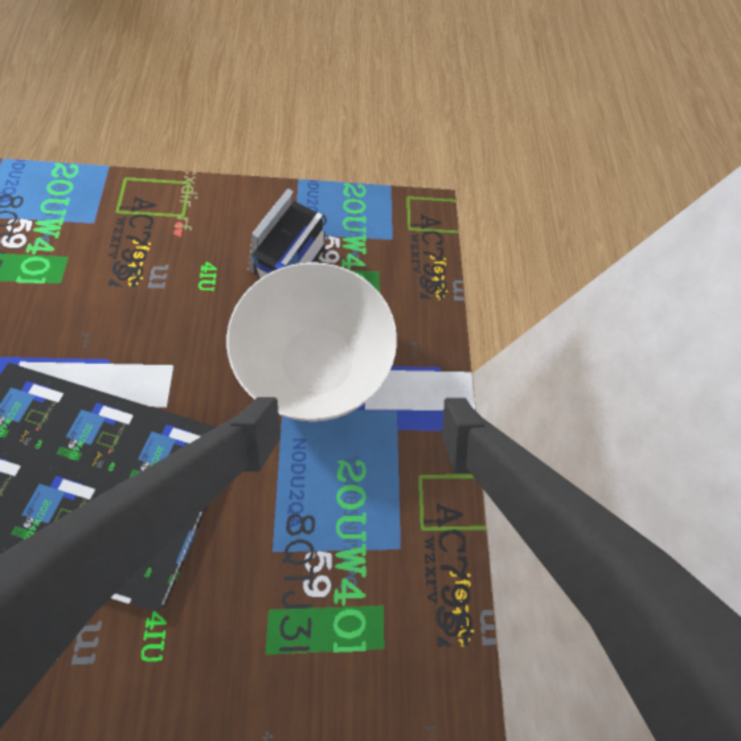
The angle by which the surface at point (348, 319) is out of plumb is 44°.
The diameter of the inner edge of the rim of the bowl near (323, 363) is 14.1 cm.
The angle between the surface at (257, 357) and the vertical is 38°.
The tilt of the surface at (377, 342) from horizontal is 60°.
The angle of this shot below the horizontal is 72°.
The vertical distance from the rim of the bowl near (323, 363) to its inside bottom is 6.7 cm.
